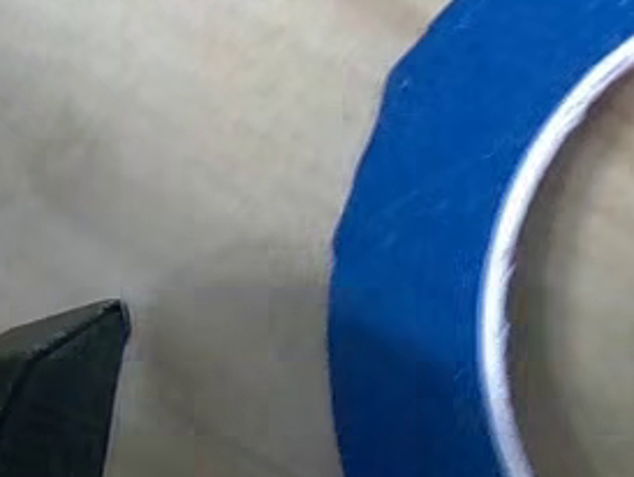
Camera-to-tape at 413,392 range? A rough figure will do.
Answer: 0.10m from the camera.
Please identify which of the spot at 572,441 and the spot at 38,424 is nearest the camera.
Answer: Looks like the spot at 38,424.
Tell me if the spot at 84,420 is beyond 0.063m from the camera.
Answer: Yes.
